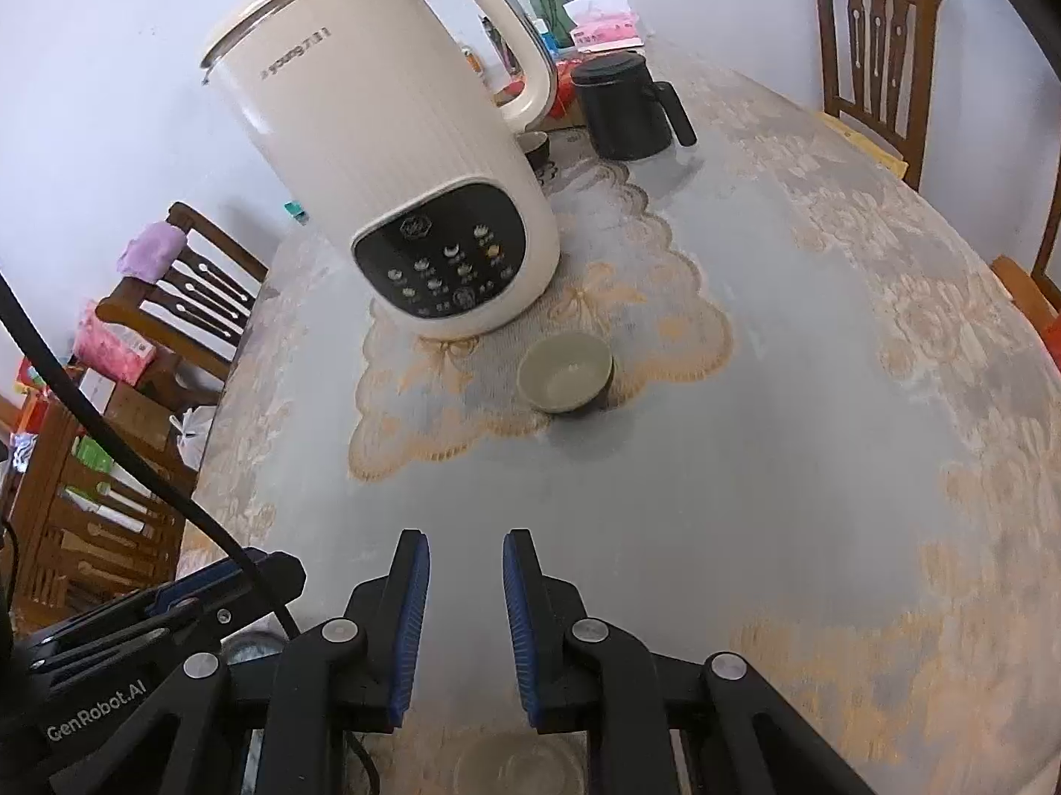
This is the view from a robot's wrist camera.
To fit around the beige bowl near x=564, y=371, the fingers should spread 2.3 in.
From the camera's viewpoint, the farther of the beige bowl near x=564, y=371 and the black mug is the black mug.
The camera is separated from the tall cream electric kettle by 7.7 in.
